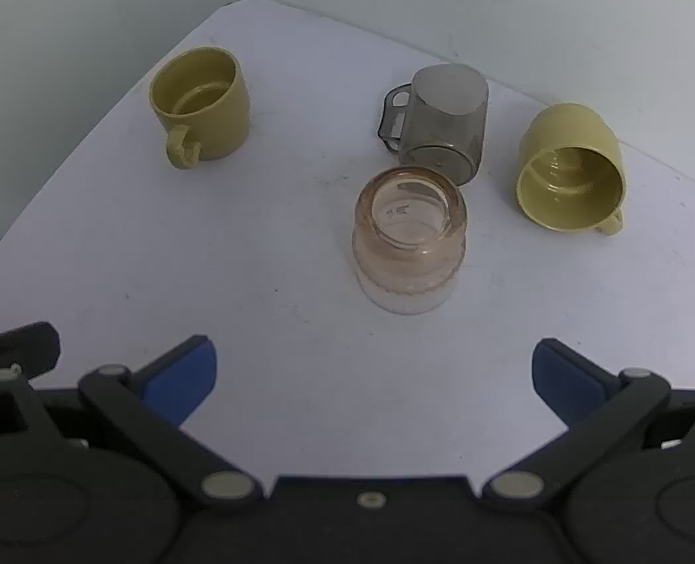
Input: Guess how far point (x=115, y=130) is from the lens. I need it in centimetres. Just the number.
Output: 47
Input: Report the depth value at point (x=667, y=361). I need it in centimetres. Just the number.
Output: 33
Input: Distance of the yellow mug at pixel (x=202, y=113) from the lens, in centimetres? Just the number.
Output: 37
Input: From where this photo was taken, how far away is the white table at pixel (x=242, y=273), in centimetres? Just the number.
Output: 39
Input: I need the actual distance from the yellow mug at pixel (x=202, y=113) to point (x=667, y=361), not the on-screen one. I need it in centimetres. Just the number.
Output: 43
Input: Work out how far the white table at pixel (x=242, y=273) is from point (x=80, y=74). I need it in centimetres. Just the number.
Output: 67
